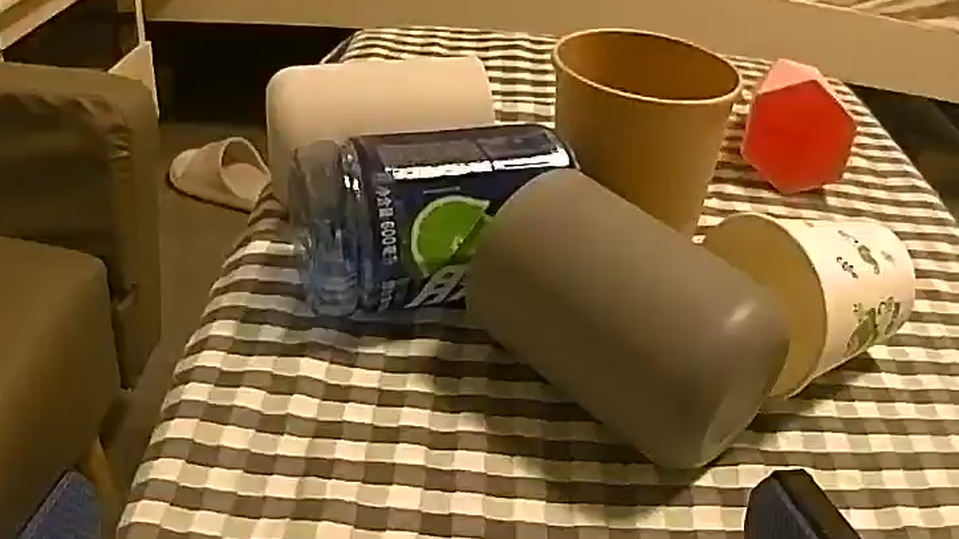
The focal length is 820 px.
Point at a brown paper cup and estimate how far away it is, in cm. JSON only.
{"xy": [643, 121], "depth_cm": 31.7}
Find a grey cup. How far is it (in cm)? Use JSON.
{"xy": [630, 320], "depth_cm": 24.8}
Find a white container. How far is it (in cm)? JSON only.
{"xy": [378, 105], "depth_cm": 35.5}
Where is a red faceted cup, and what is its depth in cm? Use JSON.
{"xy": [799, 121], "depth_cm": 40.9}
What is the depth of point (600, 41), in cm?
37.5
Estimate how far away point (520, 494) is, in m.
0.257
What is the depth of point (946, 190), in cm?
151.8
